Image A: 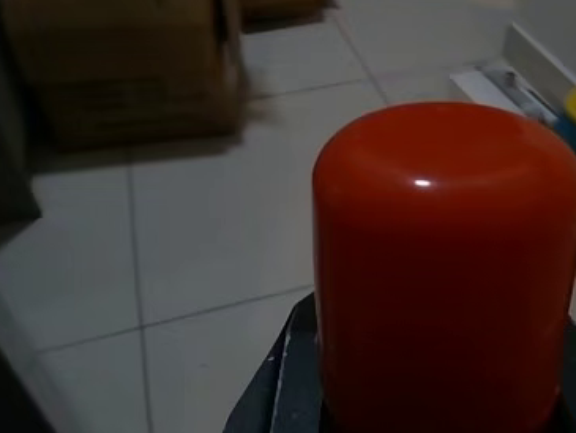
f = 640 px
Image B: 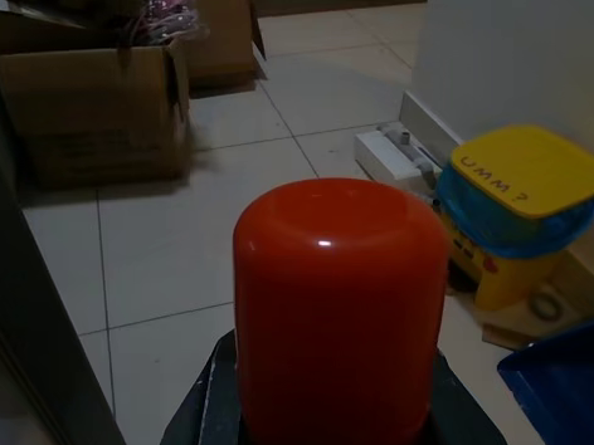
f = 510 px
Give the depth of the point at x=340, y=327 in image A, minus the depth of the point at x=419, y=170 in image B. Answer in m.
-1.142
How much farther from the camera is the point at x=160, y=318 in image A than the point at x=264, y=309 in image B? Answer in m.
0.942
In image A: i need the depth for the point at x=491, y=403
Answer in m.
0.061
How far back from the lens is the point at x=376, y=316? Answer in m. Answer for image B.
0.059
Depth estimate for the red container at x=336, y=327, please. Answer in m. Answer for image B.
0.058
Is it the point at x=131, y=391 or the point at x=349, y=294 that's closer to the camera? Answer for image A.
point at x=349, y=294
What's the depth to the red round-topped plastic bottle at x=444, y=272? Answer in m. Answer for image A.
0.058
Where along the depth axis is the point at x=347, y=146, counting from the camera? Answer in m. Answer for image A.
0.067
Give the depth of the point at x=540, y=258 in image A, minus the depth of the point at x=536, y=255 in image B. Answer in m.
-0.823
